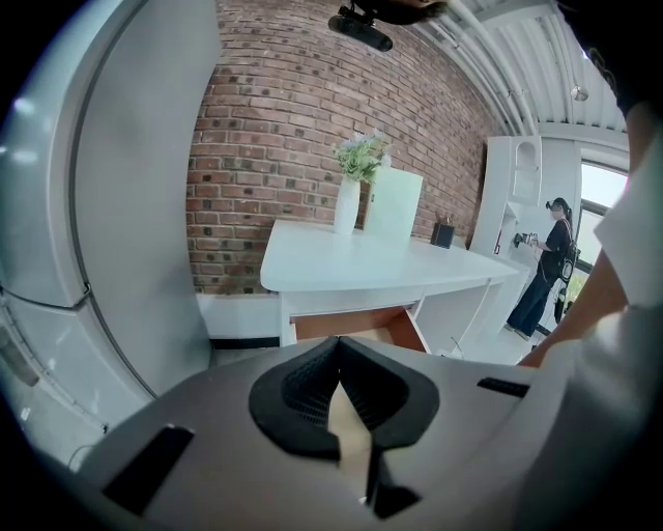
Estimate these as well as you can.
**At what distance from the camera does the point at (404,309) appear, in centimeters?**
The camera sees the point at (404,309) at a depth of 36.7 cm.

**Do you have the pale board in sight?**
Yes.

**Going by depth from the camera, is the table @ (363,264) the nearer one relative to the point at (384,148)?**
Yes.

